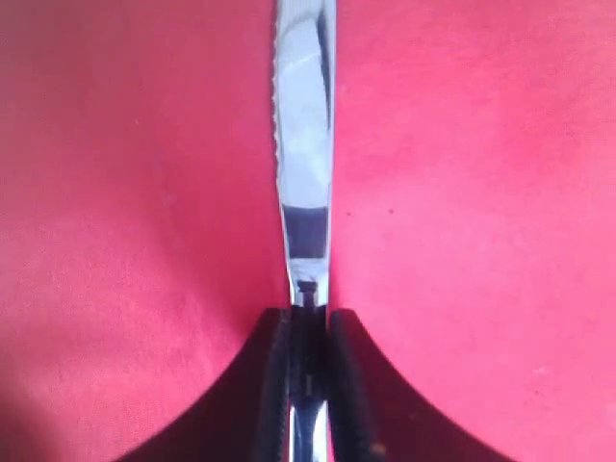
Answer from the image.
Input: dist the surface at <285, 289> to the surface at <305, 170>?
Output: 3.2 cm
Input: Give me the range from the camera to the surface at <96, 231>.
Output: 12.2 cm
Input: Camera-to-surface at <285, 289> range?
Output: 12.5 cm
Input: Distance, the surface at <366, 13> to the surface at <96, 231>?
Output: 8.8 cm
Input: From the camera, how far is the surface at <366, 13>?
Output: 12.0 cm
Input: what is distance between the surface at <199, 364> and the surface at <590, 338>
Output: 10.3 cm
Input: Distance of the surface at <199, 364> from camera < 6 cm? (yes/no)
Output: no
